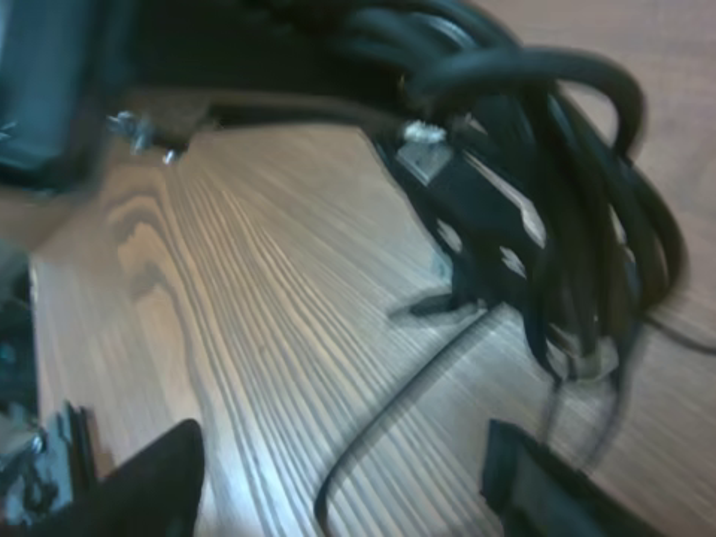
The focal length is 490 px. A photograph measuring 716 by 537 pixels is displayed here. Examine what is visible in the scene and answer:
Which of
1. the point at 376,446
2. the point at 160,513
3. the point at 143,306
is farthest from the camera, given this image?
the point at 143,306

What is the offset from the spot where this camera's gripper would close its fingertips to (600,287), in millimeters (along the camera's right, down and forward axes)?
(57, -30, 16)

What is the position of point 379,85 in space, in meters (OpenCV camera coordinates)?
(0.005, -0.040, 0.106)

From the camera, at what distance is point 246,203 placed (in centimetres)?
46.9

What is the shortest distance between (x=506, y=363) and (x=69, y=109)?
23.0cm

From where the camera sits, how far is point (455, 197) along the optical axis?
133mm

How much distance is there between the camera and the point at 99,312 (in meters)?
0.514

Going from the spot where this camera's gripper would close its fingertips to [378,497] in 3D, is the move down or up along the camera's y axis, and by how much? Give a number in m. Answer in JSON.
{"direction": "down", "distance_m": 0.086}

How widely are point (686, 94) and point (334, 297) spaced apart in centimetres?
24.9

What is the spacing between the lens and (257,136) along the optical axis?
0.529 meters

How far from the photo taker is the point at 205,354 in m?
0.387

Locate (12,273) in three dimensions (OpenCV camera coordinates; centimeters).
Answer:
(-140.9, 2.2, 193.7)

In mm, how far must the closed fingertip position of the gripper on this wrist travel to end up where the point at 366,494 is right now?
186

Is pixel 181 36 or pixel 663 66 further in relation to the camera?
pixel 663 66

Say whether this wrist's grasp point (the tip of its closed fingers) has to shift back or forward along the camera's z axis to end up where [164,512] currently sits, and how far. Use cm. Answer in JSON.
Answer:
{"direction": "back", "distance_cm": 2.0}

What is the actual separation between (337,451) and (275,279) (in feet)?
0.509

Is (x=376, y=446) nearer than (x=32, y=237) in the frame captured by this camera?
Yes

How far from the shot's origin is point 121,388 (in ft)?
1.390

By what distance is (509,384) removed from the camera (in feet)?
0.819

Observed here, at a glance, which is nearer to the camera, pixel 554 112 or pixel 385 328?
pixel 554 112

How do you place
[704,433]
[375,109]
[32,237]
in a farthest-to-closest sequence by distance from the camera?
[32,237]
[704,433]
[375,109]

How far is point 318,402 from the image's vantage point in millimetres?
306

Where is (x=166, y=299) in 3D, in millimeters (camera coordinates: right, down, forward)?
(-183, 29, 459)

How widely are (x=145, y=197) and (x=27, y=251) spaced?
10.20 inches

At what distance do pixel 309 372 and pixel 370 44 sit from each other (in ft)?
0.832

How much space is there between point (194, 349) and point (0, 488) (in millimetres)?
190

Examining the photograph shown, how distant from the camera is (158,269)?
0.493 meters
